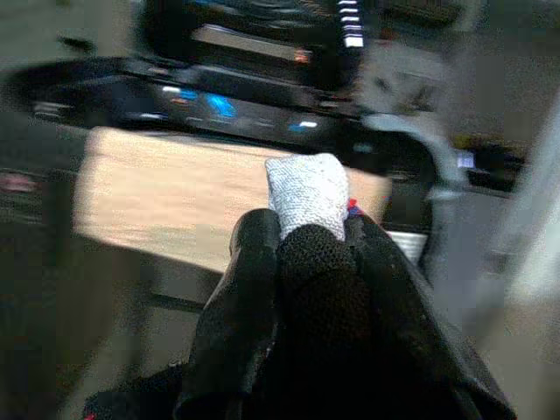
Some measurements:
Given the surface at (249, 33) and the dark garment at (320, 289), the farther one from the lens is the surface at (249, 33).
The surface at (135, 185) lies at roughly 31.3cm from the camera.
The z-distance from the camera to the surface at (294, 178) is 9.5cm.
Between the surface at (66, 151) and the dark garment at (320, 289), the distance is 33.3cm.
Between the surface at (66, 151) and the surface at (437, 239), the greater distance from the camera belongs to the surface at (437, 239).
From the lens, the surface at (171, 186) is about 31.4cm away.
